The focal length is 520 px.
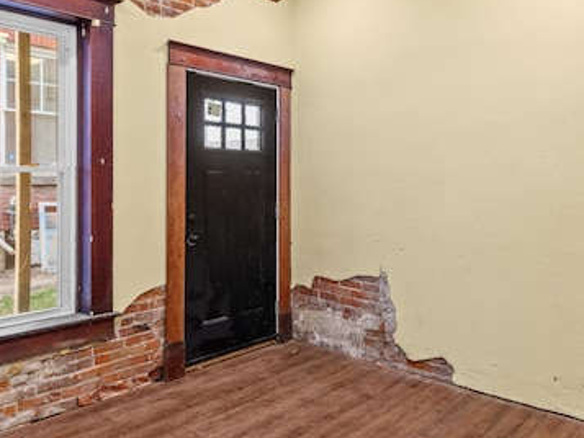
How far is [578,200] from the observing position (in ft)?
8.91

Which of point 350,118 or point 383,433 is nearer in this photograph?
point 383,433

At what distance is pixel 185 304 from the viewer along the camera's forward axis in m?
3.76

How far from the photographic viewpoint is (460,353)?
3299 mm

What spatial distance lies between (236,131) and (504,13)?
2.10m

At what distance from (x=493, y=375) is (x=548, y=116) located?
1.62 m

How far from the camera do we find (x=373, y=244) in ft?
12.4

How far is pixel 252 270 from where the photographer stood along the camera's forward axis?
4180 mm

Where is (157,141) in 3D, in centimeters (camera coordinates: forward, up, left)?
(356, 52, 88)

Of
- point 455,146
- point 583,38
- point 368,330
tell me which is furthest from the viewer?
point 368,330

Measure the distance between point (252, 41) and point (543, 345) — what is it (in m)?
2.98

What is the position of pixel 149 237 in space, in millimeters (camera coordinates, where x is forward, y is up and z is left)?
(3552, -118, 919)

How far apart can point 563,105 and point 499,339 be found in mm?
1458

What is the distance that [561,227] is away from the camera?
2.79 m

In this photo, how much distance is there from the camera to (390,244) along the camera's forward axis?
368 centimetres

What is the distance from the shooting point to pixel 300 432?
2822mm

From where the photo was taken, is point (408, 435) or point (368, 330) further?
point (368, 330)

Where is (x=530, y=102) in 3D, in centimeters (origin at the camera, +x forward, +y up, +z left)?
(288, 69, -141)

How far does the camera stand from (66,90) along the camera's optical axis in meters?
3.27

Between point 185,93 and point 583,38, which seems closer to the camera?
point 583,38

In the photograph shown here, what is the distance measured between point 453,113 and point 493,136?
1.05ft

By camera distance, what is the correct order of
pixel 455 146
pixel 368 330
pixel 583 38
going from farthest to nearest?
pixel 368 330
pixel 455 146
pixel 583 38

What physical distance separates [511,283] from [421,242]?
676mm
